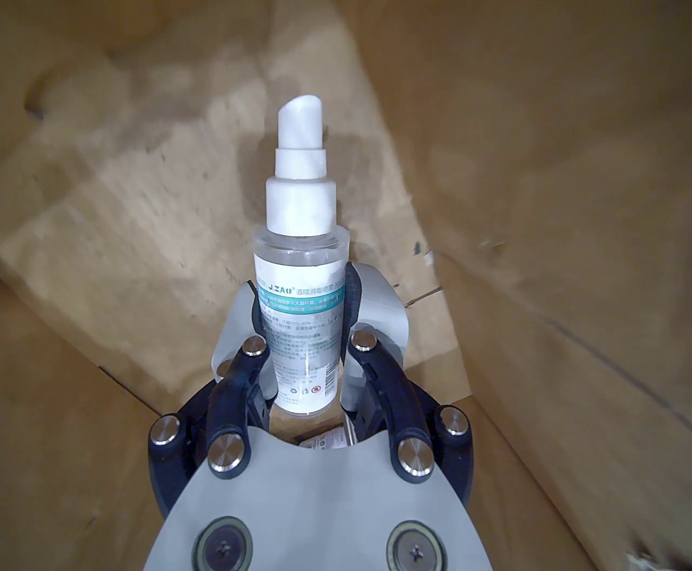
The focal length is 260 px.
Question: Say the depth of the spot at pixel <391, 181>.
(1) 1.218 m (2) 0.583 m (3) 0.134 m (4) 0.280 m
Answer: 3

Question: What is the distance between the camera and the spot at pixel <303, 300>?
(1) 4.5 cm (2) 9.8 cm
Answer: 2

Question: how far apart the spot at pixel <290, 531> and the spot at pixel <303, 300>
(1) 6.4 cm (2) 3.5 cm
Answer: 1

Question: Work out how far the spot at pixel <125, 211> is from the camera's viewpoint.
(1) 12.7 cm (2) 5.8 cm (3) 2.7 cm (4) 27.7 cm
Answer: 1

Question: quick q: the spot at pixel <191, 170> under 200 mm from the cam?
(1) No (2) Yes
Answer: 2

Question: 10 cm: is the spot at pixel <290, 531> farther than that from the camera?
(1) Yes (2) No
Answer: 2

